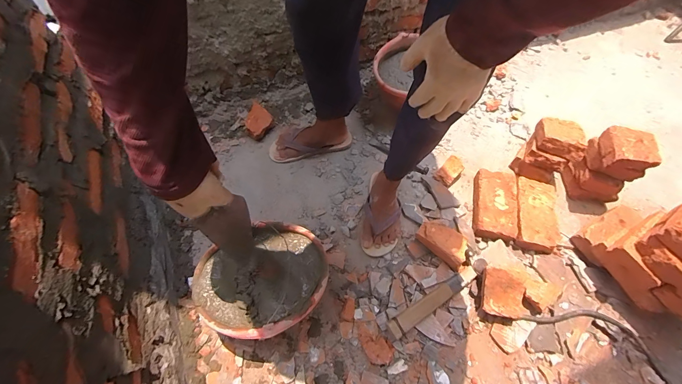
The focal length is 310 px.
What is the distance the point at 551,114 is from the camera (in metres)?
1.10

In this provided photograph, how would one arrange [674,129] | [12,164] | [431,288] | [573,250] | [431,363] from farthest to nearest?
[674,129]
[573,250]
[431,288]
[431,363]
[12,164]

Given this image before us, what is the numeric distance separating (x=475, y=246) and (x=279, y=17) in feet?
2.62

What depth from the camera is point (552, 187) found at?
0.87 meters

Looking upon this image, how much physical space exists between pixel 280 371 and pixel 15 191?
54.2cm

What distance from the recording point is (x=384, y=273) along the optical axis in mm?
771

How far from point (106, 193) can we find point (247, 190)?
0.32 meters

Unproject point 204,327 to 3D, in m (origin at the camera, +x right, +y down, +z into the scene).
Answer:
(-0.309, 0.306, 0.695)

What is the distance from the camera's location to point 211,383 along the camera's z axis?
0.63m

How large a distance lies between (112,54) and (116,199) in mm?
501

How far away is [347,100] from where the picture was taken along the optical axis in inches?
30.79

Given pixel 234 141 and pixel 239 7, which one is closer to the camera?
pixel 239 7

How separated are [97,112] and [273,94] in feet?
1.61

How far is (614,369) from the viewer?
70.5 cm

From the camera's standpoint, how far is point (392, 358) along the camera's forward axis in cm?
67.7

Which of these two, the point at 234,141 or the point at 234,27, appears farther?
the point at 234,141

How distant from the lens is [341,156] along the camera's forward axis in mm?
935

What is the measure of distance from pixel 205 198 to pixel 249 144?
0.57m

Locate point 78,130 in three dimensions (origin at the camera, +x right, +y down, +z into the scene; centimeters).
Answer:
(-51.4, -12.1, 60.2)

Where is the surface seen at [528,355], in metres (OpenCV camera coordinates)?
(0.422, 0.369, 0.693)

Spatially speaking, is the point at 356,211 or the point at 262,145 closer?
the point at 356,211

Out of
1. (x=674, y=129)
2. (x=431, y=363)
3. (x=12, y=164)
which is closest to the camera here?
(x=12, y=164)

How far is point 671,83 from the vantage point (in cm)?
120.9
